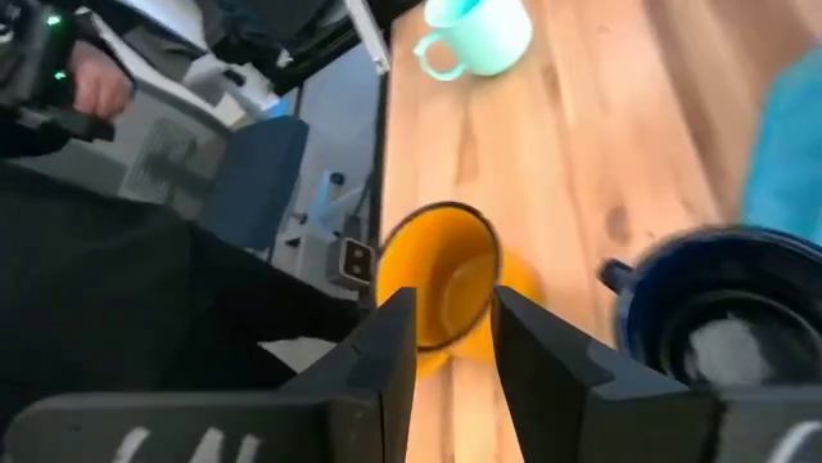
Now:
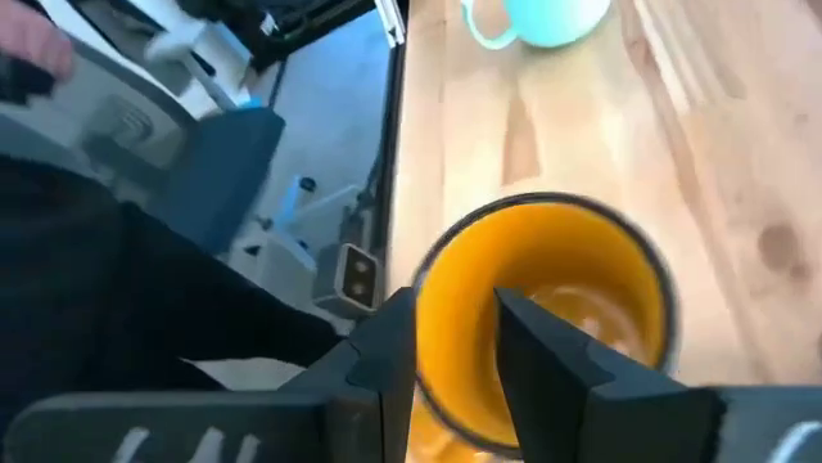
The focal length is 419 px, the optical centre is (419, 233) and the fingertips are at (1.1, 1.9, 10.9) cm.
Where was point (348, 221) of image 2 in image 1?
[349, 221]
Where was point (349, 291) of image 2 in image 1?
[350, 271]
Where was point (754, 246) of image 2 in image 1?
[602, 222]
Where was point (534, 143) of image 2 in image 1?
[477, 153]
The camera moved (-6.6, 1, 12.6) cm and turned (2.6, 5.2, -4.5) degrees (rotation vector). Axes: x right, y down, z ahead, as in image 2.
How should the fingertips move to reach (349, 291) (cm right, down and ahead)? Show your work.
Match in image 1: (350, 271)
Lens distortion: small
Corrected for the turn = (350, 271) rotated by (-2.6, -5.2, 4.5) degrees = (306, 284)
Shift in x = 306 - 349 = -43 px
Pixels from centre = 306 - 419 = -113 px
Depth = (focal length * move right - pixels from centre * move ahead) / shift = (419 * (-6.6) - (-113) * 12.6) / (-43) = (-2765.4 - (-1423.8)) / (-43) = -1341.6 / (-43) = 31.2 cm
Right of the camera = (x - centre x) * depth / focal length = (349 - 419) * 31.2 / 419 = -5.2 cm
Down from the camera = (y - centre y) * depth / focal length = (291 - 233) * 31.2 / 419 = 4.3 cm
Offset = (right, down, depth) - fingertips = (-5.2, 4.3, 31.2) - (1.1, 1.9, 10.9) = (-6.3, 2.4, 20.3) cm
Between the fingers? no
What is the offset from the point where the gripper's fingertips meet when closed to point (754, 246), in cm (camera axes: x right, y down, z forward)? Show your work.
Match in image 1: (602, 222)
Lens distortion: small
Corrected for the turn = (602, 222) rotated by (-2.6, -5.2, 4.5) degrees = (558, 254)
Shift in x = 558 - 754 = -196 px
Pixels from centre = 558 - 419 = 139 px
Depth = (focal length * move right - pixels from centre * move ahead) / shift = (419 * (-6.6) - 139 * 12.6) / (-196) = (-2765.4 - 1751.4) / (-196) = -4516.8 / (-196) = 23.0 cm
Right of the camera ≈ 18.6 cm
Down from the camera ≈ 0.7 cm
Offset = (right, down, depth) - fingertips = (18.6, 0.7, 23.0) - (1.1, 1.9, 10.9) = (17.5, -1.2, 12.1) cm
Between the fingers? no
